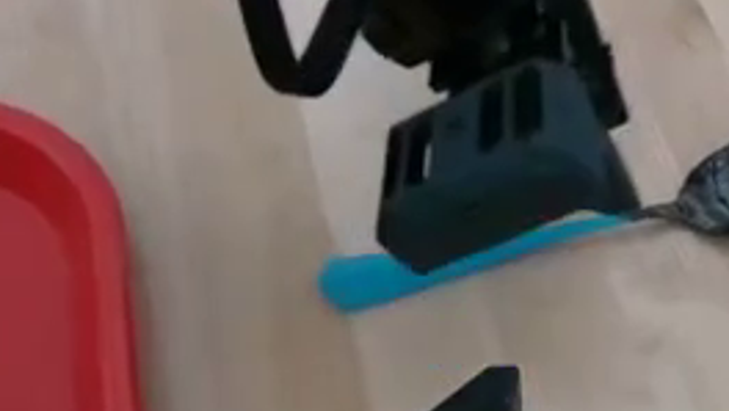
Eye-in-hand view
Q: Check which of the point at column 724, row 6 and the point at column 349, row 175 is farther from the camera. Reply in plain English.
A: The point at column 724, row 6 lies farther out.
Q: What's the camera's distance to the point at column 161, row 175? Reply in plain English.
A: Its depth is about 337 millimeters.
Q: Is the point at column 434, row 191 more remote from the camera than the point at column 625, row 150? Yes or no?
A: no
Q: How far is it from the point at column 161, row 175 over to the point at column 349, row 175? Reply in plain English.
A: Just about 65 millimeters.
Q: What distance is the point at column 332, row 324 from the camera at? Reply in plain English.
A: It's about 302 millimeters away.
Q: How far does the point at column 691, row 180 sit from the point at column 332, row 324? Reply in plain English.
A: About 144 millimeters, straight-line.
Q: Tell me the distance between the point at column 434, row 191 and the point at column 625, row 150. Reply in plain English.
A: 169 millimeters
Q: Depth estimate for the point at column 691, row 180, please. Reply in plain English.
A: 324 millimeters from the camera.
